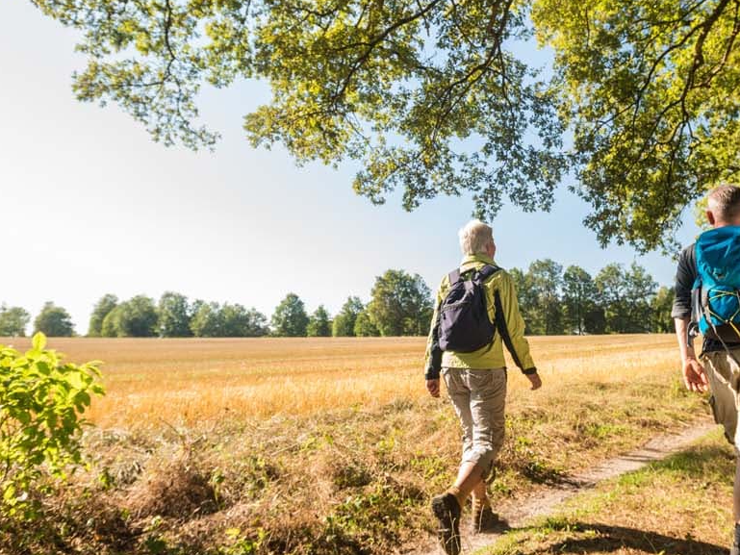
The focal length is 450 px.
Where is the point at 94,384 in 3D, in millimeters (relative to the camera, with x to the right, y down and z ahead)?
(-1834, 719, 3579)

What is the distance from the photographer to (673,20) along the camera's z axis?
20.7ft

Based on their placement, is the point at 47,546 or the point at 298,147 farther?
the point at 298,147

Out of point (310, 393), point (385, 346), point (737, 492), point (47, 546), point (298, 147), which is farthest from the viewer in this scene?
point (385, 346)

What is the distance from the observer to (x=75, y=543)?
365 centimetres

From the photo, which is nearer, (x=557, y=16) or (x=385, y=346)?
(x=557, y=16)

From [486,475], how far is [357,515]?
47.3 inches

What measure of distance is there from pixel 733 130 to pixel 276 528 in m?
9.19

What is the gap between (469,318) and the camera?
3.65m

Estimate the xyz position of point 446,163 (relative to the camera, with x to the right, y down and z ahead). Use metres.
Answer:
(1.49, -2.11, 8.06)

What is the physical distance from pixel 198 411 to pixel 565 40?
10169 mm

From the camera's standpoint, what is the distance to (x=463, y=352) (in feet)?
12.2

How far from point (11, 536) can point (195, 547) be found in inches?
43.2

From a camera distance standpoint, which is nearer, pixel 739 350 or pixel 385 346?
pixel 739 350

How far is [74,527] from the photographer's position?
379cm

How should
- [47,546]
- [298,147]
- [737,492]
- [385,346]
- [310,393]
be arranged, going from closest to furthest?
[737,492] → [47,546] → [298,147] → [310,393] → [385,346]

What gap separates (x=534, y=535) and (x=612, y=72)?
22.7 ft

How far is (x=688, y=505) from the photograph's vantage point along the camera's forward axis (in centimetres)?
374

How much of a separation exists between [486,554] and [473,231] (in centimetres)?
254

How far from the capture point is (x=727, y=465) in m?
4.59

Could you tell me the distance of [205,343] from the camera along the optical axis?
63130 millimetres

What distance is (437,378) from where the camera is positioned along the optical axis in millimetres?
4009

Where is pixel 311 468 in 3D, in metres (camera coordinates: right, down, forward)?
(-0.51, 1.92, 4.90)
